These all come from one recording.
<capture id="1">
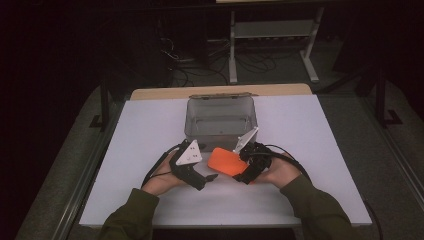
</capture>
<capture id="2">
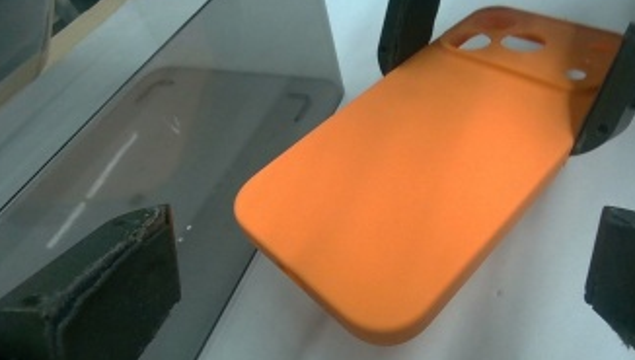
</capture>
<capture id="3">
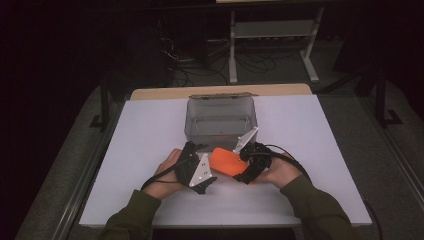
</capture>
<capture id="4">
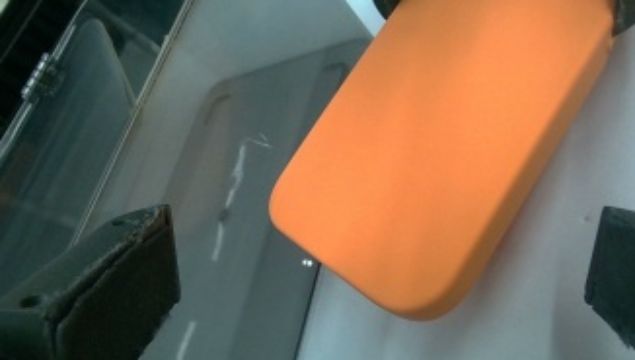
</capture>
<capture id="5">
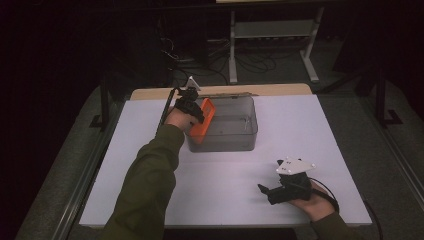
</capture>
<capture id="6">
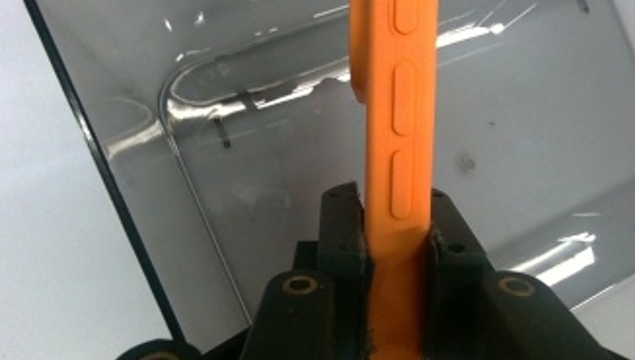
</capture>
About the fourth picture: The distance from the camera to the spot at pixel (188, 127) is 33.4 centimetres.
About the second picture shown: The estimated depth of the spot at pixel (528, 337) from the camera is 14.4 centimetres.
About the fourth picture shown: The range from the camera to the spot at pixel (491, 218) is 9.1 centimetres.
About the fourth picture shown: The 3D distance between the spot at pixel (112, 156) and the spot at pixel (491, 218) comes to 30.7 centimetres.
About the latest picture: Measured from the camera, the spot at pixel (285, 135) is 17.7 centimetres away.
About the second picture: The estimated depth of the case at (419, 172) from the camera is 13.2 centimetres.
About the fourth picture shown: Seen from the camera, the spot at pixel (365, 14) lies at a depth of 25.3 centimetres.
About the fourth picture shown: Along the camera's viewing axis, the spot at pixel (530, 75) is 10.1 centimetres out.
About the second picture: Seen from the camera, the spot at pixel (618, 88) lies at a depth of 11.7 centimetres.
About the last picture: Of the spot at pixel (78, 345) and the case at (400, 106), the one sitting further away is the spot at pixel (78, 345).
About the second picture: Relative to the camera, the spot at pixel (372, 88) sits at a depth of 16.4 centimetres.
